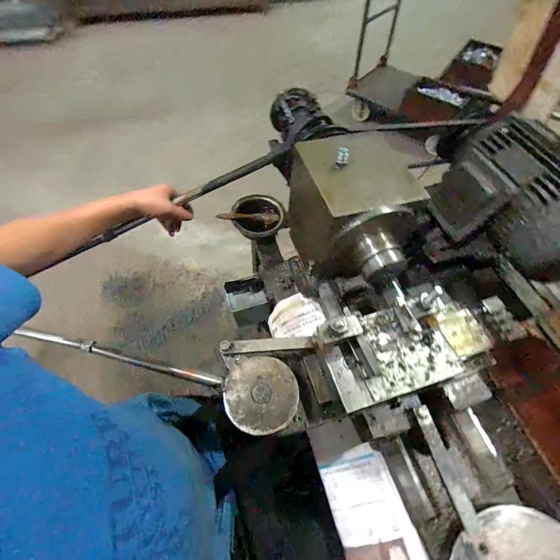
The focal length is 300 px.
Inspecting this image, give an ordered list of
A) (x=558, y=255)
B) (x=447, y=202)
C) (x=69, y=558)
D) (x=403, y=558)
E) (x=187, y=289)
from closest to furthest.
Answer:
(x=69, y=558) → (x=403, y=558) → (x=558, y=255) → (x=447, y=202) → (x=187, y=289)

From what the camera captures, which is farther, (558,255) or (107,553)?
(558,255)

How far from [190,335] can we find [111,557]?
1.080 metres

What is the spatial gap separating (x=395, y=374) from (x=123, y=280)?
1464 millimetres

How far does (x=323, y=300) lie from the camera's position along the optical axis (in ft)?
1.866

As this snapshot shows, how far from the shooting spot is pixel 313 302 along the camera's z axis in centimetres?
63.0

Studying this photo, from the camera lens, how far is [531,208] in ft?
1.702

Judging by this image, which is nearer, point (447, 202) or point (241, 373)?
point (241, 373)

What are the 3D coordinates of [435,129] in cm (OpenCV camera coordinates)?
(34.3, -33.4, 66.1)

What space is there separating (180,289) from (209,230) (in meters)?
0.349

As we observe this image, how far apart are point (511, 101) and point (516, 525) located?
88.5 centimetres

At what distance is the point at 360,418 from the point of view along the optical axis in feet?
1.407

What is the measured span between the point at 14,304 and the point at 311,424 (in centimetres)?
38.9

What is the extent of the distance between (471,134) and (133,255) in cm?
147.1

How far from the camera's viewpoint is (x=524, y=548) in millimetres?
358

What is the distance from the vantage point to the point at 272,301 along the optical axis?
0.717 metres

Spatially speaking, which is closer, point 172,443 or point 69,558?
point 69,558

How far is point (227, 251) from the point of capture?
1636mm

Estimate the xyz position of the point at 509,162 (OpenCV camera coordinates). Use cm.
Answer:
(42.4, -21.7, 55.6)

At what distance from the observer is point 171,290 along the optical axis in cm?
147.9

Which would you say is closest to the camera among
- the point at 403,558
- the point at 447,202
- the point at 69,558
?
the point at 69,558

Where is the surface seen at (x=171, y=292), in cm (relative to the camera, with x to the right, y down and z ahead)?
(-53.6, 5.9, 147.8)

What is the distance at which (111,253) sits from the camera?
1501 mm
